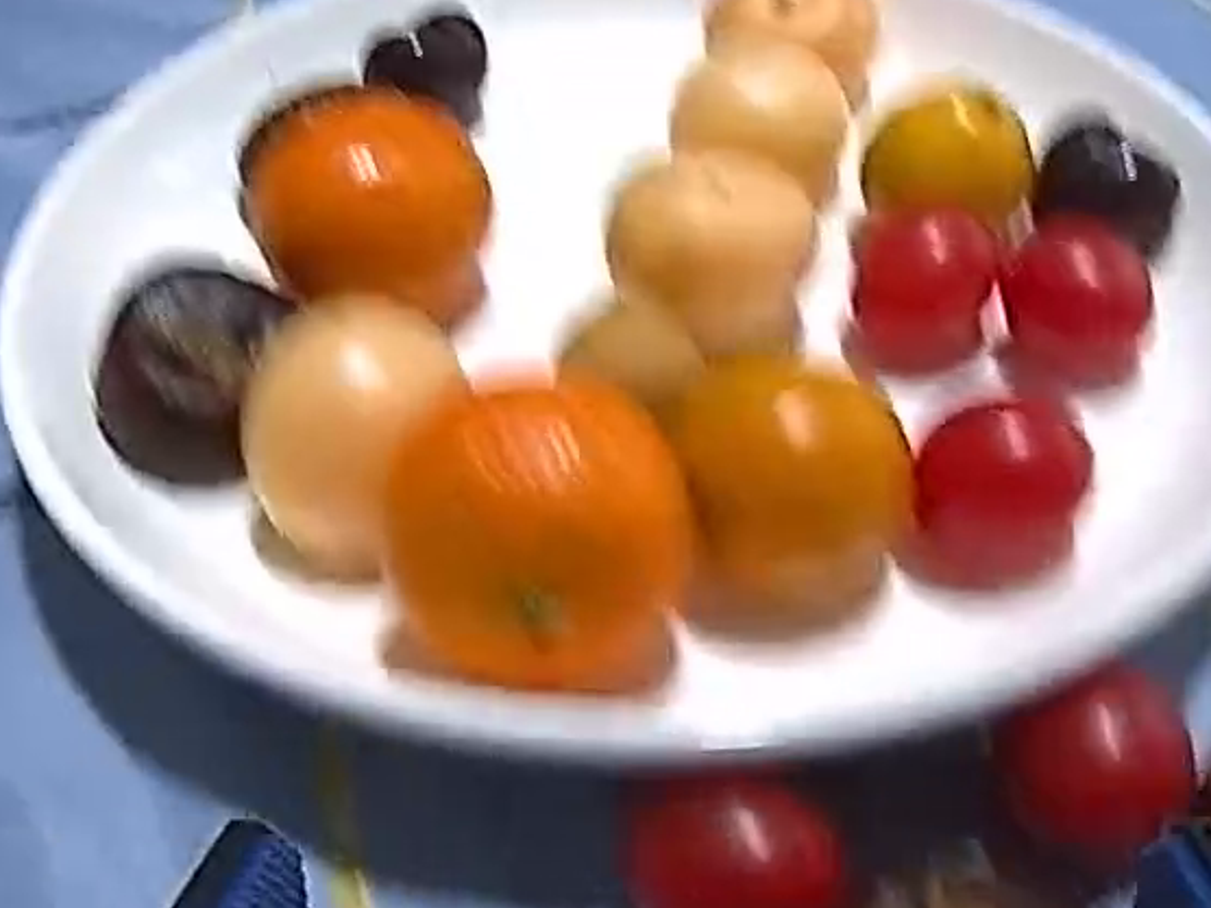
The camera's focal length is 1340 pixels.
- the red tomato at (1009, 475) width estimate: 2.8 cm.
- the white plate at (584, 14) → the red tomato at (1009, 475) length: 19.8 cm.
